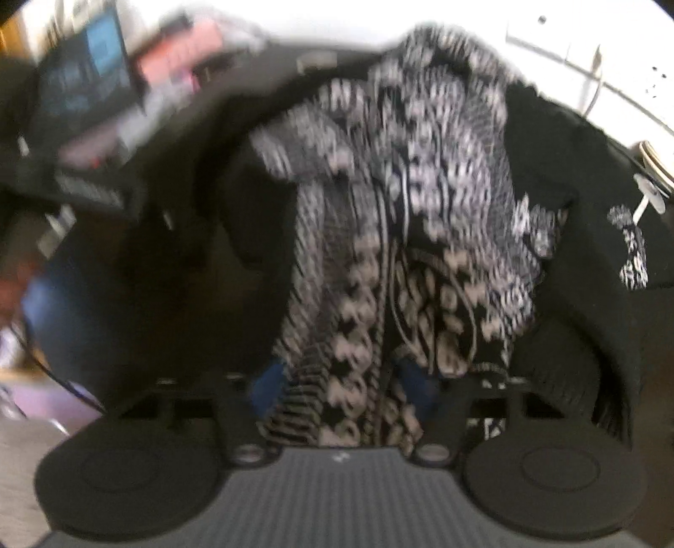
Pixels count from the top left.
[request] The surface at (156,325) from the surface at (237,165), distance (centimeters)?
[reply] 13.0 centimeters
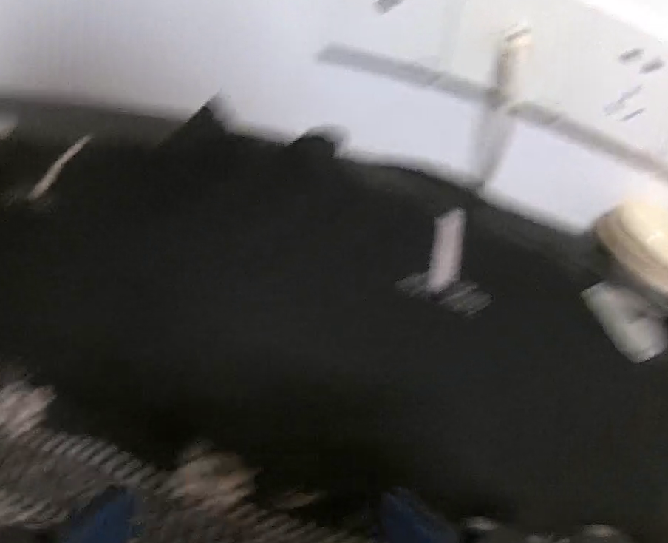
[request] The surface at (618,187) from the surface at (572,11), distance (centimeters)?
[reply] 11.8 centimeters
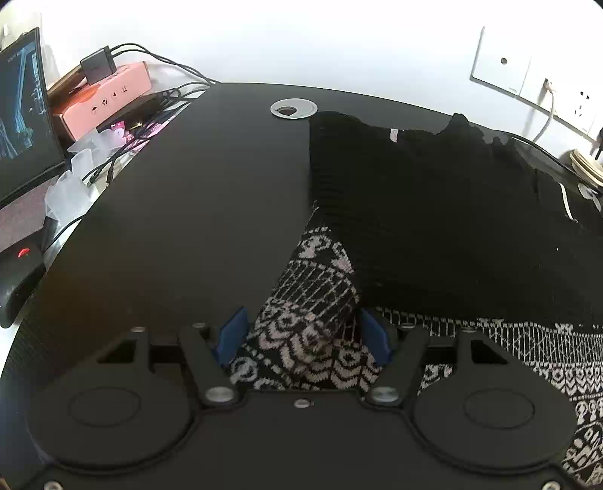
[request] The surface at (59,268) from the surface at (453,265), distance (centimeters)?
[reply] 30.5 centimeters
